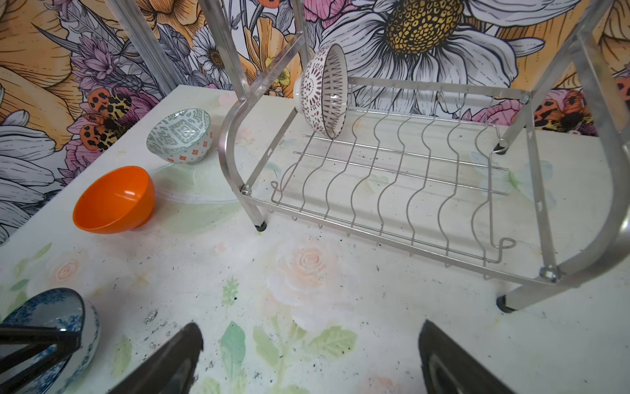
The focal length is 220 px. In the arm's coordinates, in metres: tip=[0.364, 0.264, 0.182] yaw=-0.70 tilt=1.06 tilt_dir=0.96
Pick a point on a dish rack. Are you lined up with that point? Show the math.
Dish rack: at (225, 150)
Going straight down, the gripper lands at: (331, 353)
Gap right in the picture ≈ -0.093 m
Gap up in the picture ≈ 0.166 m
Picture right, in the arm's axes = (cos(yaw), sin(yaw)) = (cos(-0.70), sin(-0.70)) = (0.765, -0.644)
Picture up, in the arm's axes = (-sin(yaw), cos(yaw)) = (0.644, 0.765)
Move = gap right · picture right + gap up · picture up = -0.093 · (0.765, -0.644) + 0.166 · (0.644, 0.765) = (0.036, 0.187) m
Goal = tip + move = (0.364, 0.264) + (0.036, 0.187) = (0.400, 0.451) m
Length of the move = √(0.036² + 0.187²) = 0.190 m
Lined up (within 0.02 m)? 0.190 ≥ 0.02, so no
